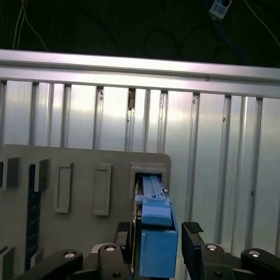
Compute the depth of the disk located at (159, 251) in camera coordinates. Tell me briefly.

Around 12.8 cm.

At what distance from the camera does point (167, 246) appear? Tell me briefly.

It's 12.8 cm away.

From this vantage point, how far off is point (234, 129)? Tell me briefly.

I'd say 28.9 cm.

